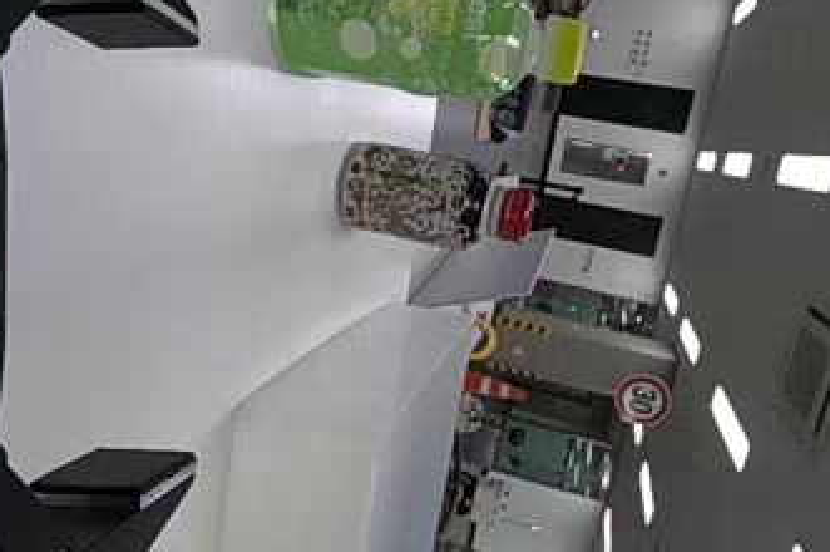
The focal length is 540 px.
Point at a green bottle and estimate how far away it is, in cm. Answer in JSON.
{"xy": [420, 28], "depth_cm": 25.1}
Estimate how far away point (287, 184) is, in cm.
31.8
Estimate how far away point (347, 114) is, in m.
0.37
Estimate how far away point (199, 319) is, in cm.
26.6
